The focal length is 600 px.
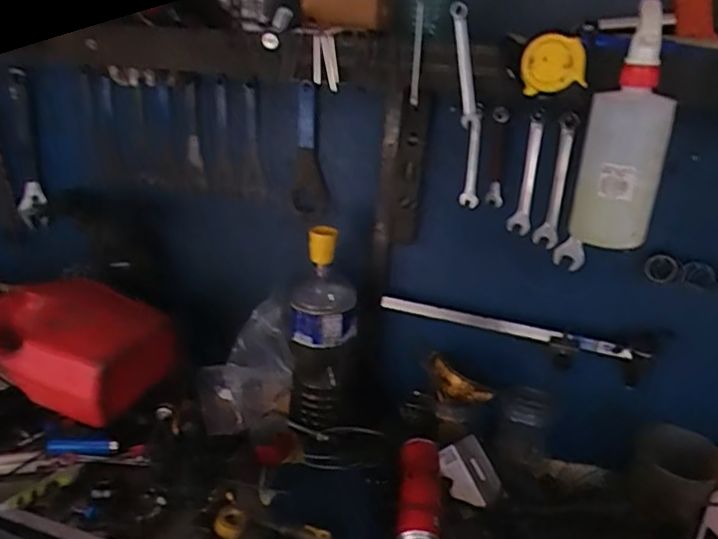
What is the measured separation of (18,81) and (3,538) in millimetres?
723

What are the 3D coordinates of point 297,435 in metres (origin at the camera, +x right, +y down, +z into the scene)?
(-0.095, 0.258, 0.928)

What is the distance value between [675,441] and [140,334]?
81.0 centimetres

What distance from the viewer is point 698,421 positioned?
2.785 ft

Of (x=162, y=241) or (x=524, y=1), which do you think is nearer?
(x=524, y=1)

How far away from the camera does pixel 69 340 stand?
0.929 meters

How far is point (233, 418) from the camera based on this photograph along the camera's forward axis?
92.7 cm

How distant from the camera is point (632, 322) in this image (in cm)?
83.2

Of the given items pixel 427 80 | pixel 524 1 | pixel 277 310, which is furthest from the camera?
pixel 277 310

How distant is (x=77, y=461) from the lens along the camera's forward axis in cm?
85.9

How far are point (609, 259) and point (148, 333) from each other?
0.687 metres

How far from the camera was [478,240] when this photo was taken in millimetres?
875

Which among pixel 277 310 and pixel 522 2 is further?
pixel 277 310

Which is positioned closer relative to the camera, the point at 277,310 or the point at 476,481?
the point at 476,481

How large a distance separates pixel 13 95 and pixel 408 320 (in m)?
0.807

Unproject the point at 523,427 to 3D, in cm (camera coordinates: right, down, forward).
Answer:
(24.8, 23.9, 90.2)

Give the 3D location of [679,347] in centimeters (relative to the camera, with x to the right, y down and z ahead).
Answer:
(44.2, 10.8, 82.4)

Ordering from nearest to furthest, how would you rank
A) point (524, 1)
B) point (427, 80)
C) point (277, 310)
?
point (427, 80) → point (524, 1) → point (277, 310)

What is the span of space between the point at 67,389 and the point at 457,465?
578 mm

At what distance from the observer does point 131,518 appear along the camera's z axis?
30.90 inches

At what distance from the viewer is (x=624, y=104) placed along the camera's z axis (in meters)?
0.543

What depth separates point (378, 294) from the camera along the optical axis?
3.059ft

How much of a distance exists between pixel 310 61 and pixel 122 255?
58.9 centimetres
